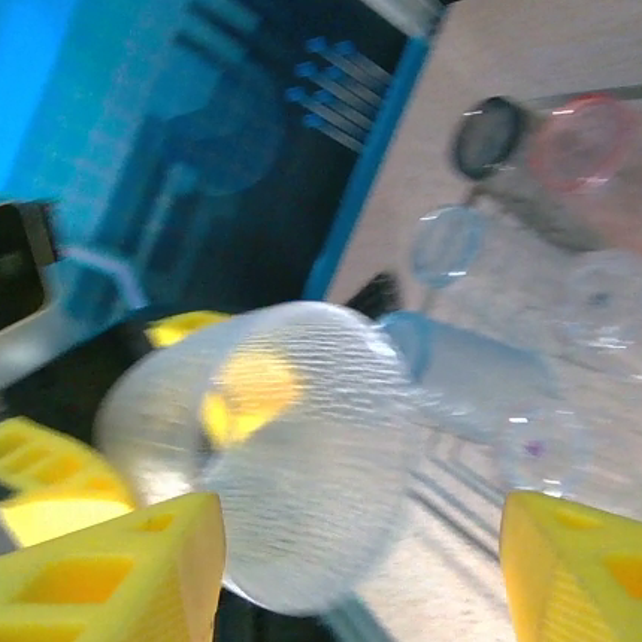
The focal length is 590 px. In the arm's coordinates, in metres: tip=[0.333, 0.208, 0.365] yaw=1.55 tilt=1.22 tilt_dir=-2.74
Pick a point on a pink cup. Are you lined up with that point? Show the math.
Pink cup: at (638, 167)
Where the gripper would land if lowered straight down: right of the picture
Gap right in the picture ≈ 0.002 m
Gap up in the picture ≈ 0.213 m
Picture right, in the arm's axes = (cos(yaw), sin(yaw)) = (cos(1.55), sin(1.55)) = (0.021, 1.000)
Picture up, in the arm's axes = (-sin(yaw), cos(yaw)) = (-1.000, 0.021)
Move = gap right × picture right + gap up × picture up = 0.002 × (0.021, 1.000) + 0.213 × (-1.000, 0.021) = (-0.213, 0.006) m
Goal = tip + move = (0.333, 0.208) + (-0.213, 0.006) = (0.120, 0.214) m
Length of the move = √((-0.213)² + 0.006²) = 0.213 m
Lined up (within 0.02 m)? 0.213 ≥ 0.02, so no
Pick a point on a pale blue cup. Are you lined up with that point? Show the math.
Pale blue cup: at (478, 376)
Where the gripper would land if lowered straight down: right of the picture
Gap right in the picture ≈ -0.149 m
Gap up in the picture ≈ 0.155 m
Picture right, in the arm's axes = (cos(yaw), sin(yaw)) = (cos(1.55), sin(1.55)) = (0.021, 1.000)
Picture up, in the arm's axes = (-sin(yaw), cos(yaw)) = (-1.000, 0.021)
Move = gap right × picture right + gap up × picture up = -0.149 × (0.021, 1.000) + 0.155 × (-1.000, 0.021) = (-0.158, -0.146) m
Goal = tip + move = (0.333, 0.208) + (-0.158, -0.146) = (0.175, 0.062) m
Length of the move = √((-0.158)² + (-0.146)²) = 0.215 m
Lined up (within 0.02 m)? 0.215 ≥ 0.02, so no
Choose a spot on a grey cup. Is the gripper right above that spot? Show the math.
Grey cup: at (500, 150)
Where the gripper would land if lowered straight down: right of the picture
Gap right in the picture ≈ -0.067 m
Gap up in the picture ≈ 0.270 m
Picture right, in the arm's axes = (cos(yaw), sin(yaw)) = (cos(1.55), sin(1.55)) = (0.021, 1.000)
Picture up, in the arm's axes = (-sin(yaw), cos(yaw)) = (-1.000, 0.021)
Move = gap right × picture right + gap up × picture up = -0.067 × (0.021, 1.000) + 0.270 × (-1.000, 0.021) = (-0.271, -0.061) m
Goal = tip + move = (0.333, 0.208) + (-0.271, -0.061) = (0.062, 0.147) m
Length of the move = √((-0.271)² + (-0.061)²) = 0.278 m
Lined up (within 0.02 m)? 0.278 ≥ 0.02, so no
